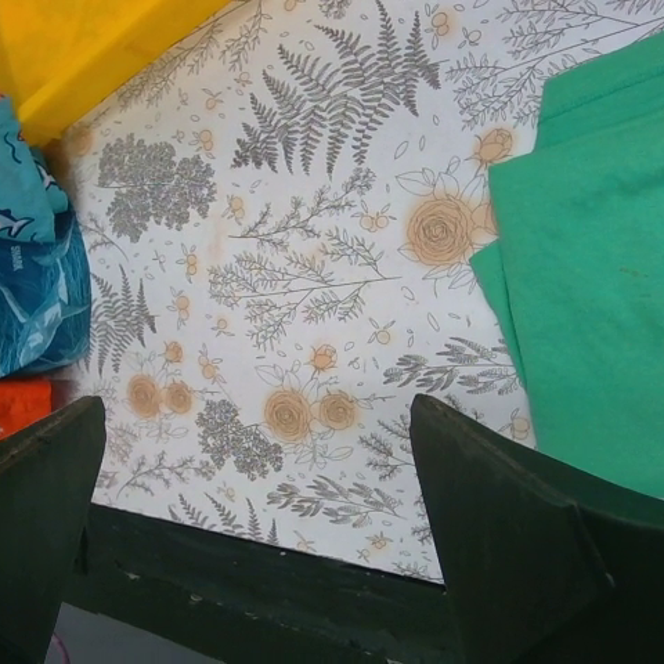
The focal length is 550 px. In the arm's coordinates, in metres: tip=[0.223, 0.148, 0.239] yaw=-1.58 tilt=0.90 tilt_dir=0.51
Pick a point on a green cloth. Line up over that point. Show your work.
Green cloth: pixel (591, 277)
Spot straight below the gripper: (455, 331)
Gap right in the image ≈ 0.073 m
Gap up in the image ≈ 0.035 m
Image right, in the arm's axes = (cos(yaw), sin(yaw)) = (cos(-1.58), sin(-1.58)) = (-0.009, -1.000)
Image up, in the arm's axes = (-sin(yaw), cos(yaw)) = (1.000, -0.009)
Move = gap right × image right + gap up × image up = 0.073 × (-0.009, -1.000) + 0.035 × (1.000, -0.009) = (0.034, -0.073) m
New position = tip + move = (0.223, 0.148) + (0.034, -0.073) = (0.257, 0.075) m
Distance to move = √(0.034² + (-0.073)²) = 0.081 m
Lined up before moving (within 0.02 m)? 0.081 ≥ 0.02, so no
